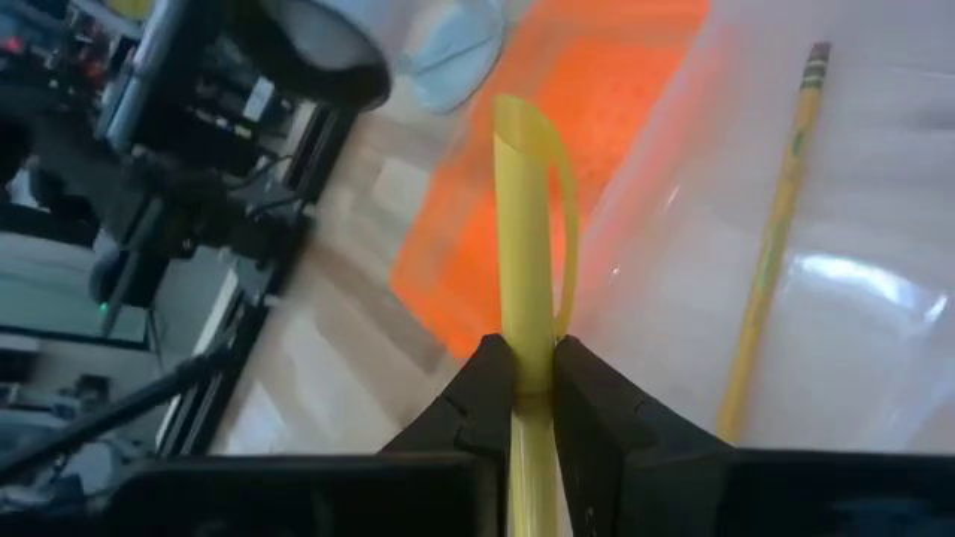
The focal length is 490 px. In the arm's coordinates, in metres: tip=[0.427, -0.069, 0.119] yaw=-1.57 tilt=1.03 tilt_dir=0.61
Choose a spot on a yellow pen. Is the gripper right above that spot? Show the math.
Yellow pen: pixel (521, 299)
Where the gripper would land: (726, 413)
Error right in the image ≈ 0.008 m (as if seen from straight overhead; perspective puts the point's pixel left of the landing spot)
Error up in the image ≈ 0.008 m
Image right, in the arm's axes = (cos(yaw), sin(yaw)) = (cos(-1.57), sin(-1.57)) = (0.001, -1.000)
Image up, in the arm's axes = (-sin(yaw), cos(yaw)) = (1.000, 0.001)
Move = error right × image right + error up × image up = 0.008 × (0.001, -1.000) + 0.008 × (1.000, 0.001) = (0.008, -0.008) m
Target = tip + move = (0.427, -0.069) + (0.008, -0.008) = (0.435, -0.077) m
Length of the move = √(0.008² + (-0.008)²) = 0.011 m
Lined up (within 0.02 m)? 0.011 < 0.02, so yes
